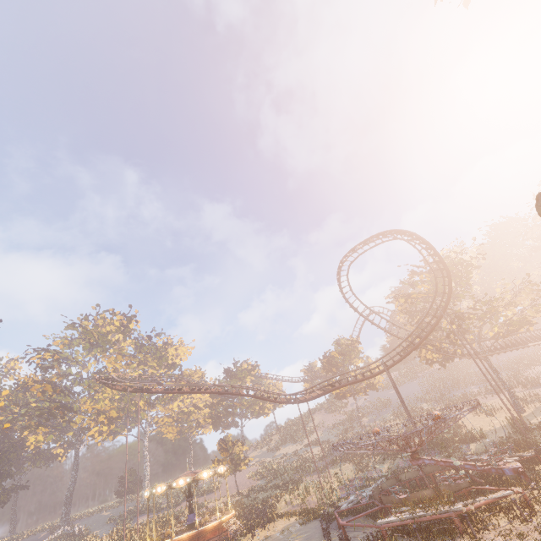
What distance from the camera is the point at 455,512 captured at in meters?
11.2

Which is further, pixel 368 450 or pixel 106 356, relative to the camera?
pixel 106 356

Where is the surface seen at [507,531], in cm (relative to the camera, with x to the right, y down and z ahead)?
(875, 963, 998)

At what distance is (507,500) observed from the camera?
12531 mm

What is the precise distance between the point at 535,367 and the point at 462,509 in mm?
49446

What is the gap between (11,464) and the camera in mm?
44656

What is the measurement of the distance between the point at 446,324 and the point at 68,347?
72.9m

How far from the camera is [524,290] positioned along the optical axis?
3161cm

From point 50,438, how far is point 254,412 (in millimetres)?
37969

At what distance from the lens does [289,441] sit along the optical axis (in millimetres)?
60188

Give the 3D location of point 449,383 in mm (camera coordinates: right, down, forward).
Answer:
(35856, 22632, 54250)

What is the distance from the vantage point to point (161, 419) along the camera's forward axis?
194 feet

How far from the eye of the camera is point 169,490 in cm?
5544

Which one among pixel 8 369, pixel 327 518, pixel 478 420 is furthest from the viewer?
pixel 8 369

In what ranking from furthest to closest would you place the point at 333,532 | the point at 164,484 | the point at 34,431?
the point at 34,431, the point at 164,484, the point at 333,532

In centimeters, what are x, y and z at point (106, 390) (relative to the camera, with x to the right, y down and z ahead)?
(-3517, 2572, 5816)

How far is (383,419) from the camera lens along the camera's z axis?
47.9 m

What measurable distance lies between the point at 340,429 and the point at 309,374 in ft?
68.2

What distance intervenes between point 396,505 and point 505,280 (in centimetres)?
8497

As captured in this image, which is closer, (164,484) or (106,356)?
(164,484)

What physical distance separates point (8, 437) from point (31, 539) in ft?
61.3

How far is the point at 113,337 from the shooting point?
62688 millimetres

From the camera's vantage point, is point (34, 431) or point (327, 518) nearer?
point (327, 518)
